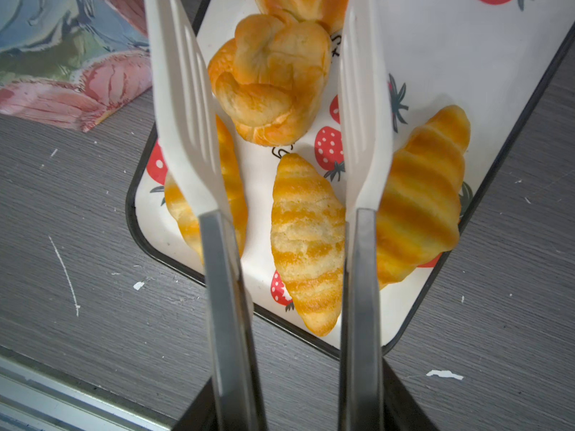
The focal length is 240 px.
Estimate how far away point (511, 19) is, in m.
0.192
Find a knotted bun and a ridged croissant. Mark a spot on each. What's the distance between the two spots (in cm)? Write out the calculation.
Knotted bun: pixel (273, 82), depth: about 16.8 cm
Ridged croissant: pixel (307, 242), depth: about 17.5 cm
Difference across the image: about 10.8 cm
Depth difference = 17.5 - 16.8 = 0.7 cm
Distance = sqrt(difference across the image^2 + depth difference^2) = sqrt(10.8^2 + 0.7^2) = 10.8 cm
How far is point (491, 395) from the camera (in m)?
0.232
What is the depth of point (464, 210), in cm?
20.5
